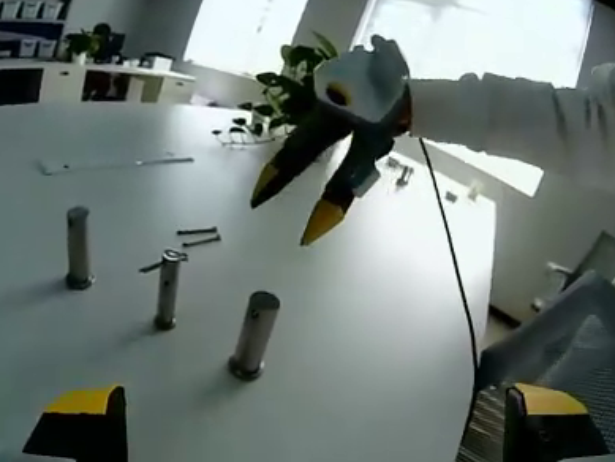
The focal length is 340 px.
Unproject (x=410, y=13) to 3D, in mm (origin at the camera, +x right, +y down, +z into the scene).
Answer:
(826, -1776, 2217)

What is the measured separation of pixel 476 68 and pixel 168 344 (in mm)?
2612

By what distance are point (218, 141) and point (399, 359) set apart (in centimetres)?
68.2

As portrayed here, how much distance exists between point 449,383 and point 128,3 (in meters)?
5.957

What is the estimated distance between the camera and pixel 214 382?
20.3 centimetres

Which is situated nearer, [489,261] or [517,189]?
[489,261]

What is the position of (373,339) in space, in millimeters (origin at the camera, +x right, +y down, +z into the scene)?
(63, 103, 303)

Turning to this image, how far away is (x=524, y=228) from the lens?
2014mm

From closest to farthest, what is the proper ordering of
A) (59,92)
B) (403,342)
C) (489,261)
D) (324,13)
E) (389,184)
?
(403,342)
(489,261)
(389,184)
(59,92)
(324,13)

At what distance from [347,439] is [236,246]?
24.5 cm

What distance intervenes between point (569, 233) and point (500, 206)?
57.3cm

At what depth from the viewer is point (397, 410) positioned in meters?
0.227

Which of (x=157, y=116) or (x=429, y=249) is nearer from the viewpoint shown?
(x=429, y=249)

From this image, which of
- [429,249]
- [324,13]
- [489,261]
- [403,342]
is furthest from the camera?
[324,13]

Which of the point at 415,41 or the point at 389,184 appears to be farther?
the point at 415,41

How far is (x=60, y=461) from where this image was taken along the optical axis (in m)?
0.108

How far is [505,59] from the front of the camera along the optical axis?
1907 millimetres

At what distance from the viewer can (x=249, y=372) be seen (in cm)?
21.6

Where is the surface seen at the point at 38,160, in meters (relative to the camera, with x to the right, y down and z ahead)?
(-0.422, -0.117, 0.394)

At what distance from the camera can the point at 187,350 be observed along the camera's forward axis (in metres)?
0.219

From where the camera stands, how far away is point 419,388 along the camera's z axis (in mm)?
258

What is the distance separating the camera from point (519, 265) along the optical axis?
6.768 feet

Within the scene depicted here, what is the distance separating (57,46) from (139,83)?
2106 millimetres
